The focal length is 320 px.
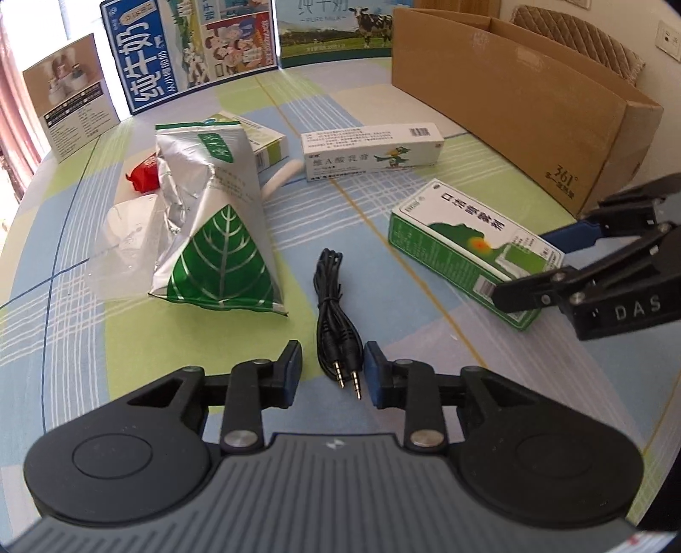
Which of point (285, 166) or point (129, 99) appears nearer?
point (285, 166)

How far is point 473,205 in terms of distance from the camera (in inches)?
8.08

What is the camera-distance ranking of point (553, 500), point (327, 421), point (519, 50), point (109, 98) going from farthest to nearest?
point (109, 98), point (519, 50), point (327, 421), point (553, 500)

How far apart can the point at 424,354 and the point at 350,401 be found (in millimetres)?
50

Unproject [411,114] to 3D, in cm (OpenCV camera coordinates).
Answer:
(9.6, -19.5, 35.7)

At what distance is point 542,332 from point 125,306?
0.950 ft

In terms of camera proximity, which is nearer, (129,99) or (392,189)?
(392,189)

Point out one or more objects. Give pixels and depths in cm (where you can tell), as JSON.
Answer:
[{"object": "silver leaf-printed pouch", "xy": [217, 229], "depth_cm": 17.5}, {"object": "black audio cable", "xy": [336, 315]}, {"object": "white ointment box", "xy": [370, 151], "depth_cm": 25.5}]

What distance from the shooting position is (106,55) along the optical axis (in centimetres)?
31.4

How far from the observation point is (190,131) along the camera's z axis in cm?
23.0

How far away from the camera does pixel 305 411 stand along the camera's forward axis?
153mm

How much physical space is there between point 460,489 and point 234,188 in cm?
19.6

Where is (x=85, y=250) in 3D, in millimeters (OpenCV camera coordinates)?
(-234, -18, 232)

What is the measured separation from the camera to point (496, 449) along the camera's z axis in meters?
0.051

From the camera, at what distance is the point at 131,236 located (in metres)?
0.239

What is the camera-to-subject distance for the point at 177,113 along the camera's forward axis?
39.7 cm

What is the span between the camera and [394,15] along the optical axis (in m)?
0.328

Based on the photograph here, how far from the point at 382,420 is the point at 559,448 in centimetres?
11.2
